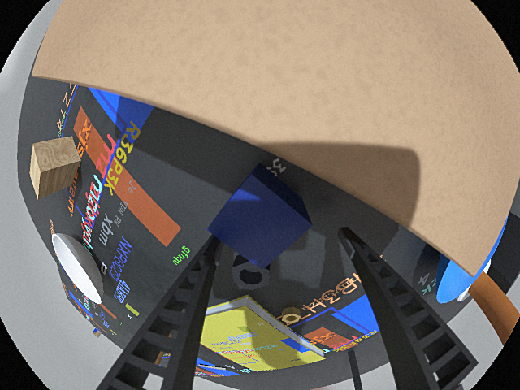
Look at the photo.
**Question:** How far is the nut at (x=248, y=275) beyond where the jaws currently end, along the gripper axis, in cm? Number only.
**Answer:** 1.2

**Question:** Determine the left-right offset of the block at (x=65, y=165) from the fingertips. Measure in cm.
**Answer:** left by 20.2

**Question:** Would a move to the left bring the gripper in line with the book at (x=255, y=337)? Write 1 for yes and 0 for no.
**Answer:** 1

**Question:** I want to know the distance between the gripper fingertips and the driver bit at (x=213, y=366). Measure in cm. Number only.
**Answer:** 36.7

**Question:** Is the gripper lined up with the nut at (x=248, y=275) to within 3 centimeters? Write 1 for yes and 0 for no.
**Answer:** 0

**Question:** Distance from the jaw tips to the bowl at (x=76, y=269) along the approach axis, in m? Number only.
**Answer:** 0.018

